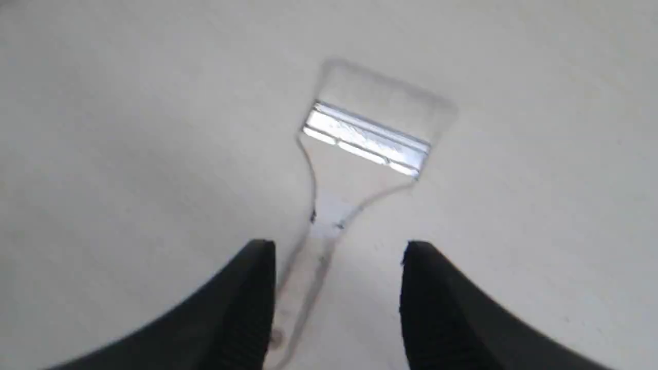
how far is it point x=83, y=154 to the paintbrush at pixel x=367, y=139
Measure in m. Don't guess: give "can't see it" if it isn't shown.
0.219
